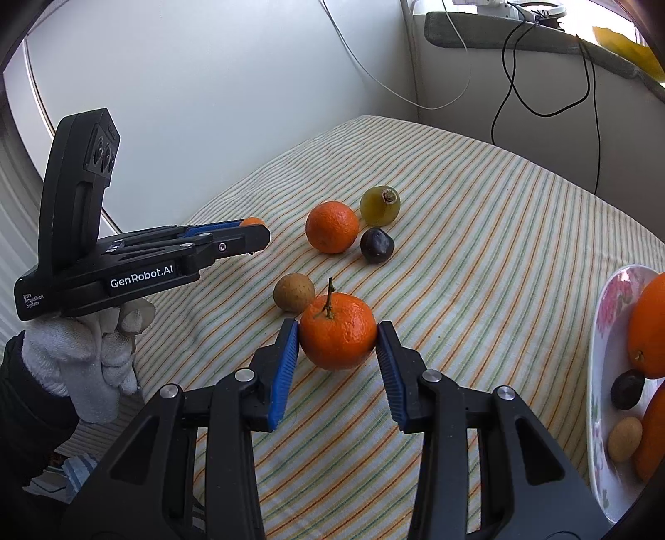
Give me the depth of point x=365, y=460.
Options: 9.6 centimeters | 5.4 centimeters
9.6 centimeters
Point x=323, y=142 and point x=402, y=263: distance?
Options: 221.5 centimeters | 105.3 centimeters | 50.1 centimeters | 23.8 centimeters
23.8 centimeters
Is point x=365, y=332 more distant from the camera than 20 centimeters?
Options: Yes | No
No
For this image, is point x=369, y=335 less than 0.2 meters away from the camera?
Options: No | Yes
Yes
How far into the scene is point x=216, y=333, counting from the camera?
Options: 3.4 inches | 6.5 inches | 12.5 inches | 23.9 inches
6.5 inches
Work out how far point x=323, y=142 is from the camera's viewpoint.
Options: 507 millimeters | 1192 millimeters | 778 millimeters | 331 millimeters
331 millimeters
